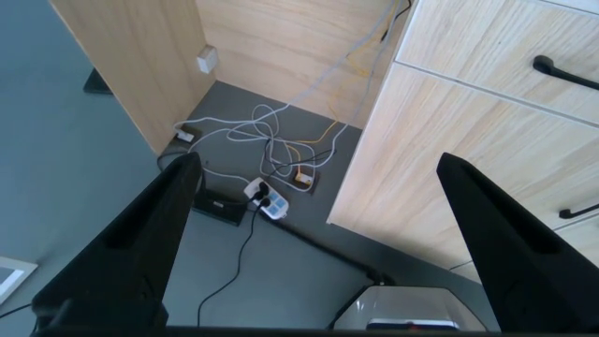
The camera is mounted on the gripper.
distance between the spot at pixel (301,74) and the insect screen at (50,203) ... Insect screen not found
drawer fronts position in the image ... (487,112)
